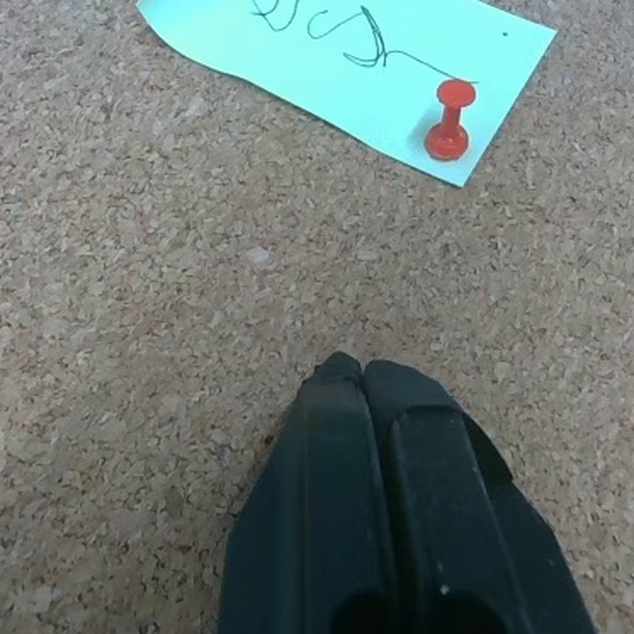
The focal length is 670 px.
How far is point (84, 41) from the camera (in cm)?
13.6
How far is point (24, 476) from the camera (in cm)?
9.6
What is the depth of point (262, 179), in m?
0.123
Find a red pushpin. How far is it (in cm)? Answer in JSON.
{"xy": [451, 119], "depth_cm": 12.2}
